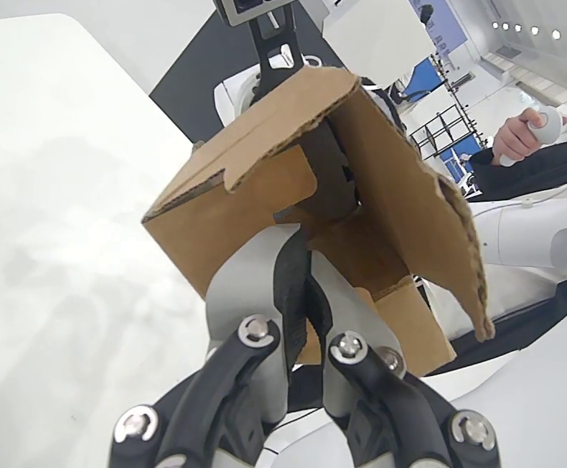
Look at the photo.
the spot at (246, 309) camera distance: 0.097 m.
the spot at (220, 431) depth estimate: 0.068 m.
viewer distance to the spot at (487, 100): 6.198 m.
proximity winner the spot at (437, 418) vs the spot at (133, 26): The spot at (437, 418).
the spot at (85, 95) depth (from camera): 0.577 m.
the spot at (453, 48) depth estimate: 6.269 m.
